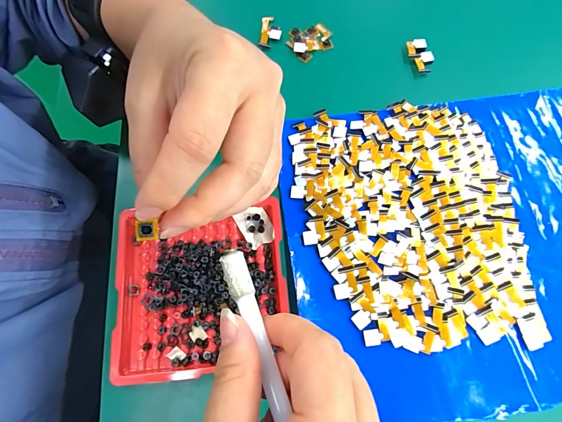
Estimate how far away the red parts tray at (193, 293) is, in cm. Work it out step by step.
Endpoints: (132, 208), (132, 385)
Actual size ≈ 10.6 cm
Size in the image = 385 − 208 = 177 px
Focal length ≈ 330 px
Depth = focal length × actual size / size in the image = 330 × 10.6 / 177 = 19.8 cm
